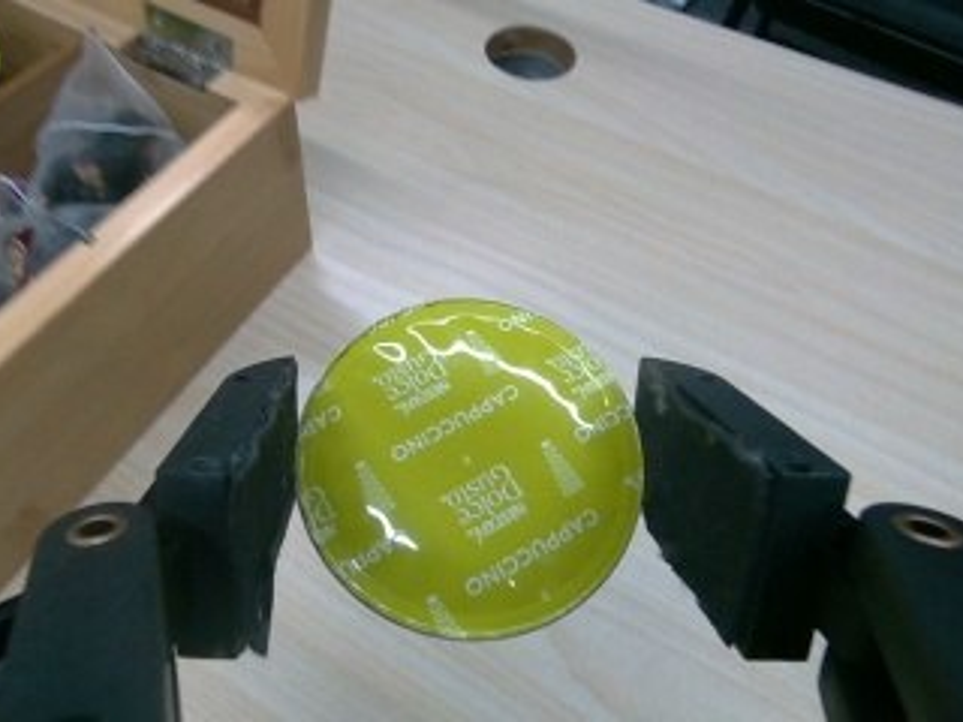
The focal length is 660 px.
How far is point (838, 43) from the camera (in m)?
0.842
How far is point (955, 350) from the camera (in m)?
0.263
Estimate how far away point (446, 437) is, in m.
0.084
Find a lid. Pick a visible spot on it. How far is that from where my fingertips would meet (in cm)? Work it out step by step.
Where the fingertips would meet: at (459, 398), depth ~ 11.2 cm
Lid: at (473, 467), depth ~ 8.3 cm
Forward = object depth - fingertip depth = 8.3 - 11.2 = -2.9 cm
Right of the fingertips ~ -0.1 cm
Down from the fingertips ~ 0.7 cm
Straight-line distance = sqrt(forward**2 + right**2 + down**2) = sqrt((-2.9)**2 + (-0.1)**2 + 0.7**2) = 3.0 cm
